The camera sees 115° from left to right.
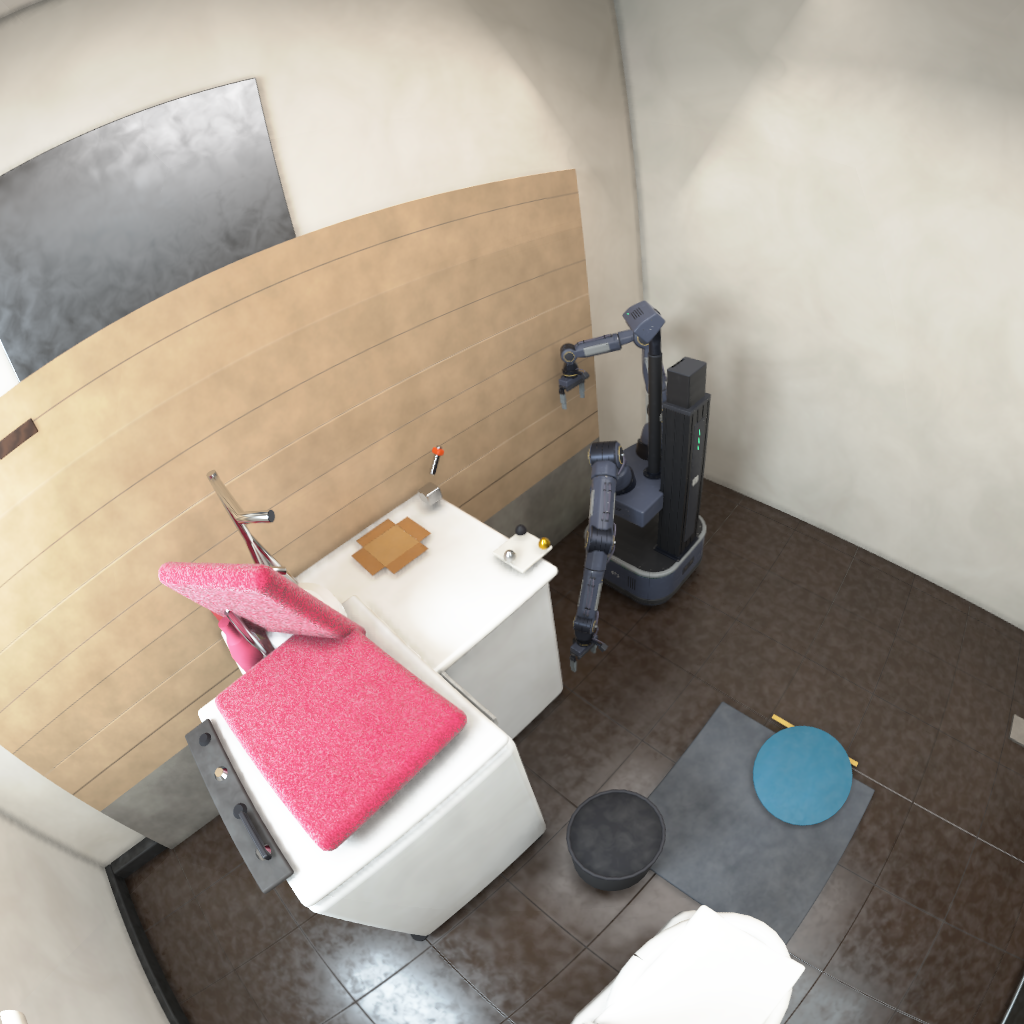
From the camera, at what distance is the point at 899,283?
1457mm

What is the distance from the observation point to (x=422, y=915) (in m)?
1.127

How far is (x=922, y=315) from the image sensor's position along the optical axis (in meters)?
1.450

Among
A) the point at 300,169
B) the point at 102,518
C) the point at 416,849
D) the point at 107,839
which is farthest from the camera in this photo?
the point at 107,839

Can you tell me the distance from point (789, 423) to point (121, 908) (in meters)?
3.786

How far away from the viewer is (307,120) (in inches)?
41.01

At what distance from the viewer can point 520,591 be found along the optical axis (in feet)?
4.602

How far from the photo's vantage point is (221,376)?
1.158 metres

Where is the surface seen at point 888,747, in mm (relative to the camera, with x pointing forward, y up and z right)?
(1458, -923, 1475)

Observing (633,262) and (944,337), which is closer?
(944,337)

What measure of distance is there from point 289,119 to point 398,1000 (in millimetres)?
2683

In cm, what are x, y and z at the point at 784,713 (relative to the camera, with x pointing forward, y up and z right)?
(169.9, -79.5, 107.5)

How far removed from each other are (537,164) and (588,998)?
114.83 inches

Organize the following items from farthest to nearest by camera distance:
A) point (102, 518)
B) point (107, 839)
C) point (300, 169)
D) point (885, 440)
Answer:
1. point (885, 440)
2. point (107, 839)
3. point (300, 169)
4. point (102, 518)

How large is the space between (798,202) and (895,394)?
0.912m

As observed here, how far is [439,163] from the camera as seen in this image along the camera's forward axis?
1.388 m

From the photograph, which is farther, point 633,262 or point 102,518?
point 633,262

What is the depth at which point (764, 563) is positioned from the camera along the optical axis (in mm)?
2295

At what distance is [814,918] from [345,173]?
276.1 centimetres

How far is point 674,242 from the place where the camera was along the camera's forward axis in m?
2.132

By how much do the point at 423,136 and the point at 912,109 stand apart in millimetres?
1761

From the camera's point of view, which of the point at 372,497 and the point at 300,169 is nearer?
the point at 300,169

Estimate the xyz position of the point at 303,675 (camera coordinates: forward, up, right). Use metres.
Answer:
(1.102, -0.390, -0.498)
